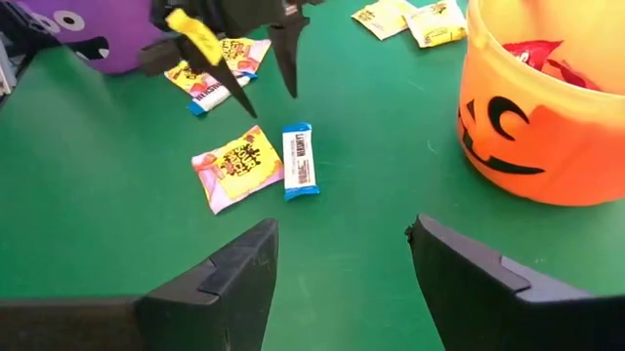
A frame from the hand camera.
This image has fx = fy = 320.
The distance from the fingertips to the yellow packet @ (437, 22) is 401 mm.
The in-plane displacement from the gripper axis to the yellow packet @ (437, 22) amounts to 145 mm to the right and 98 mm up.
